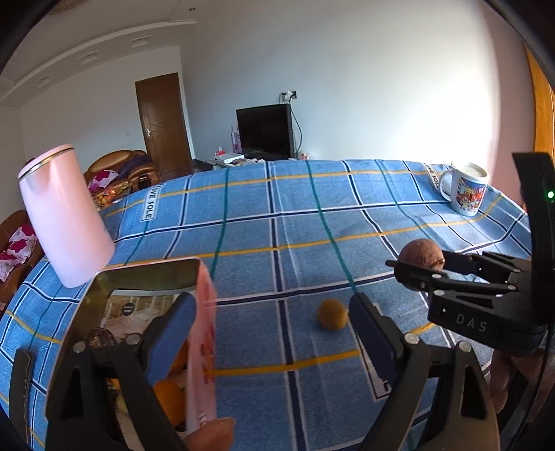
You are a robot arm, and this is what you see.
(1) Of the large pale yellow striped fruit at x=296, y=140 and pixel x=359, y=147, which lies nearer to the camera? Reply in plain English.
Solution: This image doesn't seem to have a large pale yellow striped fruit in it.
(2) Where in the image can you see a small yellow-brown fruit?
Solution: x=332, y=315
